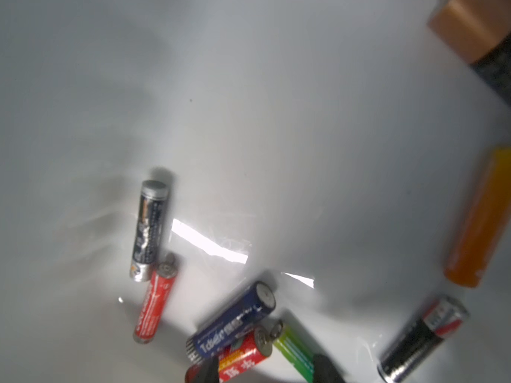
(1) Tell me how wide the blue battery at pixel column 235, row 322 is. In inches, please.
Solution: 0.5 in
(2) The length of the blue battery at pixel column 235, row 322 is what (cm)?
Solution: 5.2 cm
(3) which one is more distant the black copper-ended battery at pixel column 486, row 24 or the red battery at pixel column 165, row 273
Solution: the red battery
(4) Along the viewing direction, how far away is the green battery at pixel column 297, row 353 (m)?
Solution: 0.114 m
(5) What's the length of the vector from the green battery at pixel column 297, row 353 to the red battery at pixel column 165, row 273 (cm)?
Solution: 6.8 cm
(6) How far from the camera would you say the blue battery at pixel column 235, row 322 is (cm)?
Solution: 11.0 cm
